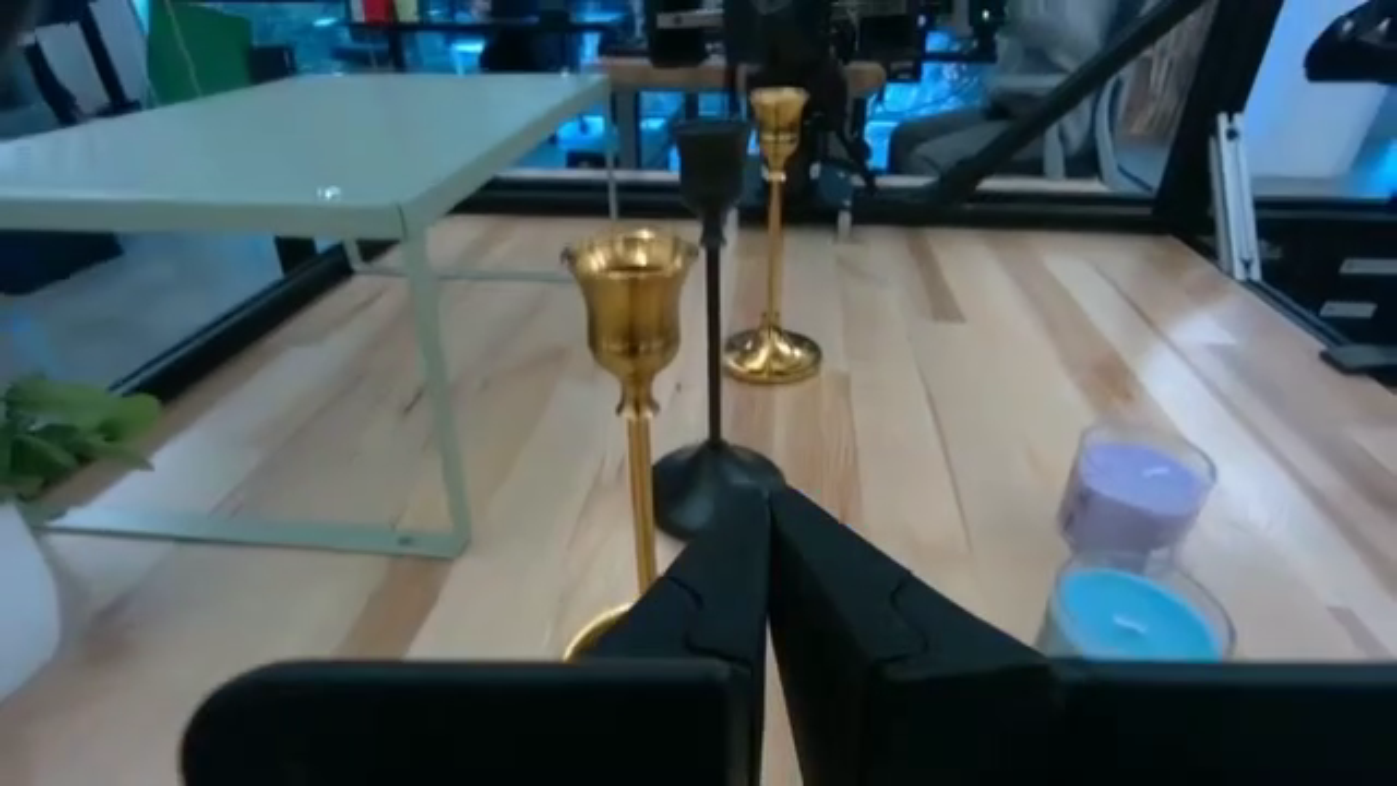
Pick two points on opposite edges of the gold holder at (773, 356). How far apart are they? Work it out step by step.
Real size ≈ 17.7 cm
Edge pixels: (772, 88), (772, 383)
Size in the image = 383 − 88 = 295 px
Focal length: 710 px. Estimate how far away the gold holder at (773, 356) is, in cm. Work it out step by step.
Distance from the camera = focal length × real size / size in the image = 710 × 17.7 / 295 = 42.6 cm
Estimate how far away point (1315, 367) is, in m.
0.45
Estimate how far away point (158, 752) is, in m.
0.23
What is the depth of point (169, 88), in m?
3.54
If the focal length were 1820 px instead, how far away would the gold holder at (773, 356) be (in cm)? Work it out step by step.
Distance from the camera = focal length × real size / size in the image = 1820 × 17.7 / 295 = 109.2 cm
